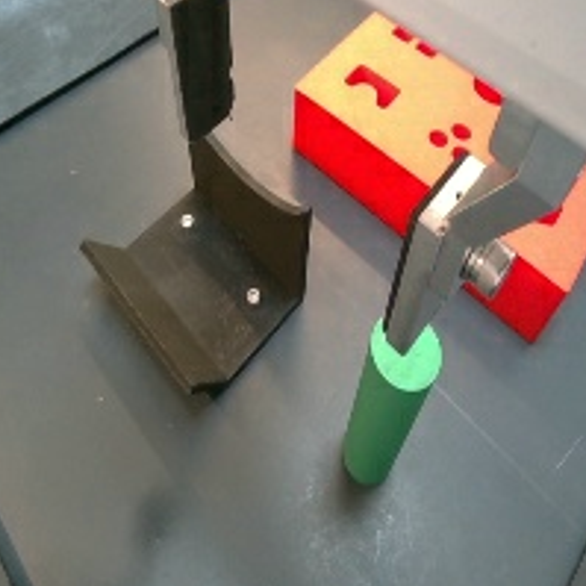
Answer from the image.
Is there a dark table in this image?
Yes.
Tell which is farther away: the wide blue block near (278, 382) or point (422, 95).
I don't see a wide blue block.
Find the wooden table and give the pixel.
I can't answer that: there isn't a wooden table in the photo.
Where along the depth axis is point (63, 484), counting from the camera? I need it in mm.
275 mm.
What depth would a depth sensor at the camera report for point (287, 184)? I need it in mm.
394 mm.
